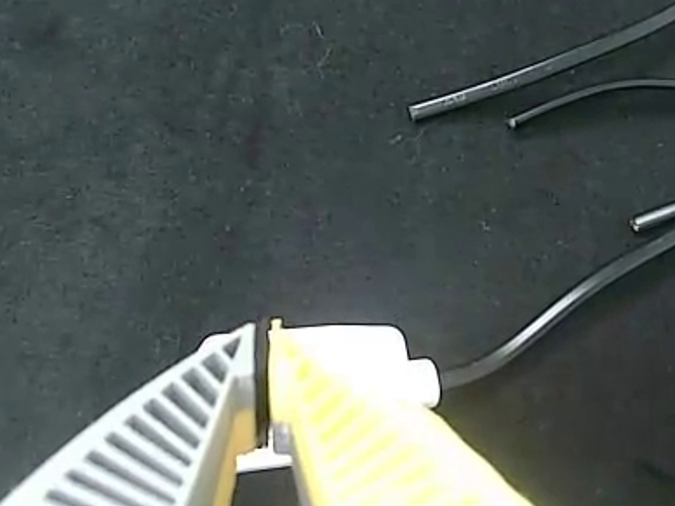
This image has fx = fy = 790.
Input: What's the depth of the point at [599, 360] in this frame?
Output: The distance from the camera to the point at [599, 360] is 20.9 cm.
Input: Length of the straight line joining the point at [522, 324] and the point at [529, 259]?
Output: Taking depth into account, the point at [522, 324] and the point at [529, 259] are 1.8 cm apart.
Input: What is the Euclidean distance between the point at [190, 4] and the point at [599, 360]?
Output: A straight line from the point at [190, 4] to the point at [599, 360] would be 14.6 cm long.
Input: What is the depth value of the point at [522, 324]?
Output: In this image, the depth of the point at [522, 324] is roughly 20.9 cm.
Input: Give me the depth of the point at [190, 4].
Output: In camera coordinates, the point at [190, 4] has a depth of 21.9 cm.
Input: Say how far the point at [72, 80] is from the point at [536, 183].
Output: The vector from the point at [72, 80] to the point at [536, 183] has a length of 12.9 cm.
